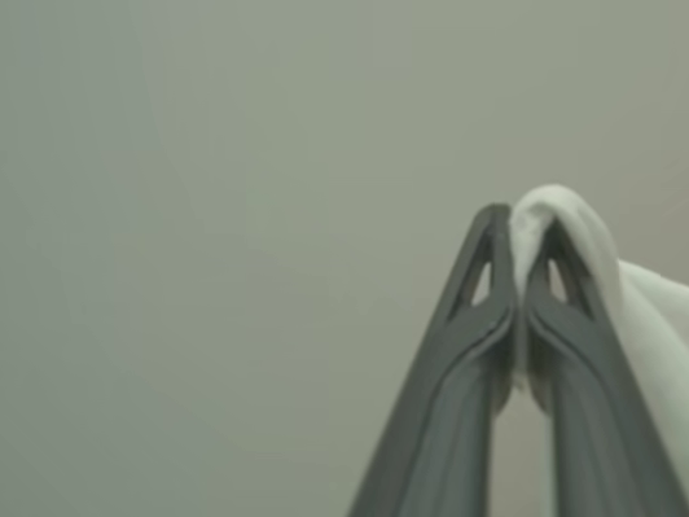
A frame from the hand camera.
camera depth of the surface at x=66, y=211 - 40.6 centimeters
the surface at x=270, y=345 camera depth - 33.3 centimeters
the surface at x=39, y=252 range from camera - 40.3 centimeters
